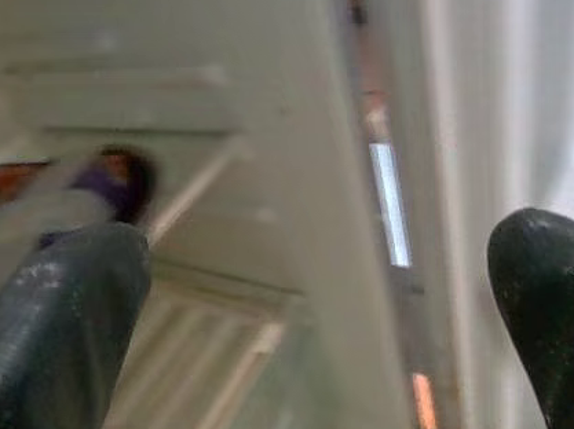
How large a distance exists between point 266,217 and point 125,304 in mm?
367

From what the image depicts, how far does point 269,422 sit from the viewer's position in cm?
53.7

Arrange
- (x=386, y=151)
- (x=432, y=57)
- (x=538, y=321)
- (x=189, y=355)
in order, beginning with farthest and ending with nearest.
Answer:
(x=189, y=355) → (x=386, y=151) → (x=432, y=57) → (x=538, y=321)

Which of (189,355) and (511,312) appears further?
(189,355)

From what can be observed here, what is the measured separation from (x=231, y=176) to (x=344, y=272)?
12.1cm

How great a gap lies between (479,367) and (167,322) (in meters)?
0.273

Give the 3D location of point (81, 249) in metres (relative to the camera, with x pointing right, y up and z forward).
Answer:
(-0.030, -0.005, 0.081)

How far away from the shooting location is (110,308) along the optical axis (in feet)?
0.267

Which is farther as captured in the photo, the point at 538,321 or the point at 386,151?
the point at 386,151

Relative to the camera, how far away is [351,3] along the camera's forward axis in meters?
0.309

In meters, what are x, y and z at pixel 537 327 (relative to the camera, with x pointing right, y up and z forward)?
(0.038, -0.017, 0.085)

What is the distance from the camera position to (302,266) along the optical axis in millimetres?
478

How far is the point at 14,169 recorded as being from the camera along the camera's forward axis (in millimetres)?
384

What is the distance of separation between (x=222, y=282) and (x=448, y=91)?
0.316m

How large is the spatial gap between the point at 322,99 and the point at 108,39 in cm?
16.3

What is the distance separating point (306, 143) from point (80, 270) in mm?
317

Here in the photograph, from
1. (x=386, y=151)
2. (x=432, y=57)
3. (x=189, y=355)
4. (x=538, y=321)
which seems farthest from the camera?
(x=189, y=355)

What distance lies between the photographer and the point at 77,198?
1.105 feet

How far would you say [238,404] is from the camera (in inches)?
18.78

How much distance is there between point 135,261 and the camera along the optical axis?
9.3cm

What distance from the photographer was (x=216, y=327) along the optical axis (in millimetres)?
499

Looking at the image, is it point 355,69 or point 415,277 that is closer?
point 355,69

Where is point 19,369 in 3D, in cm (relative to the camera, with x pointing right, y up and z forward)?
(-2.9, -1.7, 6.0)
